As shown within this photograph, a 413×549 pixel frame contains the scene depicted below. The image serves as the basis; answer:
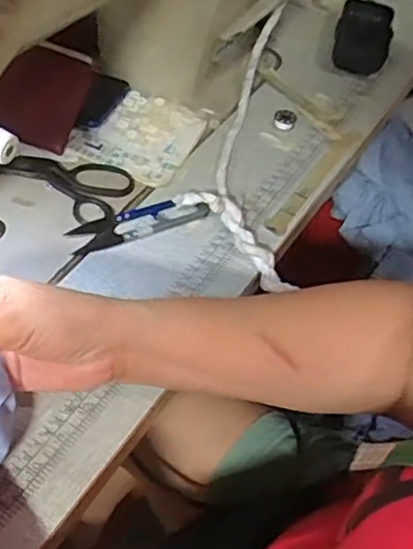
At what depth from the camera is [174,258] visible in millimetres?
490

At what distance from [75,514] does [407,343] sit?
22.6cm

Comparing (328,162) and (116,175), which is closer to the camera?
(116,175)

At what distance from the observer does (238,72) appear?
25.03 inches

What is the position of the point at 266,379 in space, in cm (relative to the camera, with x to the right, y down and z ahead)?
(3.4, 6.4, 39.0)

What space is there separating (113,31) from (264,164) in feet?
0.587

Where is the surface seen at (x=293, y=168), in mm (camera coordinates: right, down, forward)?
(74, -95, 579)

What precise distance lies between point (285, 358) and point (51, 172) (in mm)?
263

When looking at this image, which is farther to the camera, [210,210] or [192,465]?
[192,465]

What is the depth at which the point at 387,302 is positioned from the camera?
0.417m

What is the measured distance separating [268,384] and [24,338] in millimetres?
154

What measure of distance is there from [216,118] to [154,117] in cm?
6.0

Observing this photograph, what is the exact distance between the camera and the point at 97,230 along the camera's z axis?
49.0 cm

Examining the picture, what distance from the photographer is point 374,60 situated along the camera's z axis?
0.797 metres

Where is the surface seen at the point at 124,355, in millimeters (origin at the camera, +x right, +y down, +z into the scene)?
(-47, 46, 351)

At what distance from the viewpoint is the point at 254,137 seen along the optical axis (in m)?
0.591

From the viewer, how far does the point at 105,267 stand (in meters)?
0.469

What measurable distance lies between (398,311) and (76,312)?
0.665 feet

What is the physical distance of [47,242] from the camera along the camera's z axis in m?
0.479

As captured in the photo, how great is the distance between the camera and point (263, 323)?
382mm

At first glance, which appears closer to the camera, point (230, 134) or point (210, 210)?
point (210, 210)

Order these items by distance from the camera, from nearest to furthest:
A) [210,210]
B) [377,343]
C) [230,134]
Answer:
1. [377,343]
2. [210,210]
3. [230,134]

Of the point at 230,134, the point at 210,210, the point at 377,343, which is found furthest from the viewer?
the point at 230,134
